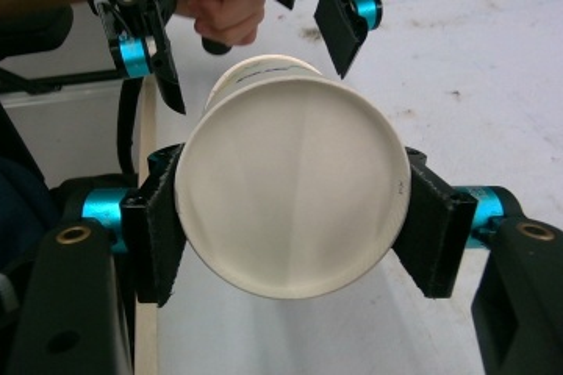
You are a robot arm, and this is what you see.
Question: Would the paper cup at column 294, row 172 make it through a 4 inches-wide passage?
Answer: Yes.

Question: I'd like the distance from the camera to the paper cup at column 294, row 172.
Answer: 85 millimeters.

